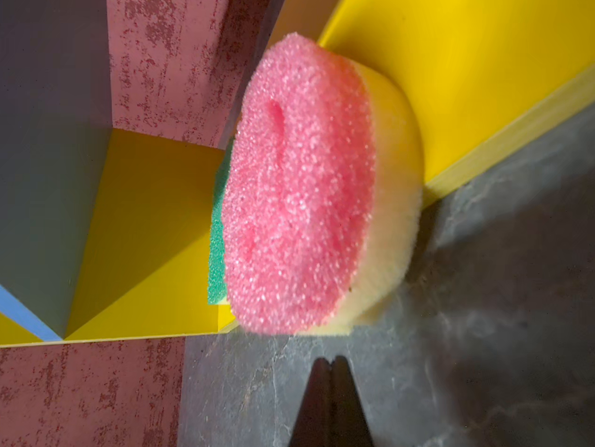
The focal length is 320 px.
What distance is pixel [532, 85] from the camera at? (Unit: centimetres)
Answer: 6.3 cm.
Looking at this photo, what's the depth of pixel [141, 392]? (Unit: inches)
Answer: 24.7 in.
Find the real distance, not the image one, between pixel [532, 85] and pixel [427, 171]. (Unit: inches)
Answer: 1.3 in.
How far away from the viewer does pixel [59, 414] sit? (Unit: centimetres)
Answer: 57.2 cm.
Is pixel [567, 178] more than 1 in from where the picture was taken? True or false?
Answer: True.
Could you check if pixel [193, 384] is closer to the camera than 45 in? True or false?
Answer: True.
